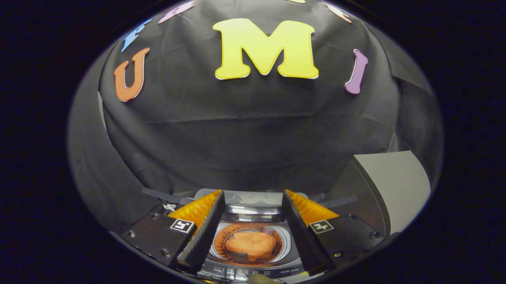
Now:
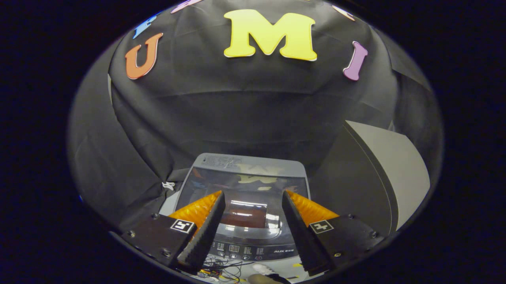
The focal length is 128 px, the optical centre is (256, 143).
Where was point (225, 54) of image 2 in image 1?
[217, 76]
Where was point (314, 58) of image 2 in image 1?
[316, 75]
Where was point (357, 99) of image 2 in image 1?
[358, 114]
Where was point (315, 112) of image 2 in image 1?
[317, 133]
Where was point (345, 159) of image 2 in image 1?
[352, 194]
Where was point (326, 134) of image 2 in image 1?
[328, 153]
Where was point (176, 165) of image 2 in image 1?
[176, 188]
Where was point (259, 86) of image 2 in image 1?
[256, 111]
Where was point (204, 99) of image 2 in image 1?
[199, 127]
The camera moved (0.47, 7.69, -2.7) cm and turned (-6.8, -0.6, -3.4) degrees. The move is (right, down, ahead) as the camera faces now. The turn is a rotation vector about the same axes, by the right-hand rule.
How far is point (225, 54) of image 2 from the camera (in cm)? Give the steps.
Same point in image 1: (217, 76)
Lens distortion: too large to triangulate
Estimated depth ≈ 36.3 cm
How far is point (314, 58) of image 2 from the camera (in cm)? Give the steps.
Same point in image 1: (316, 75)
Lens distortion: too large to triangulate
Estimated depth ≈ 36.0 cm
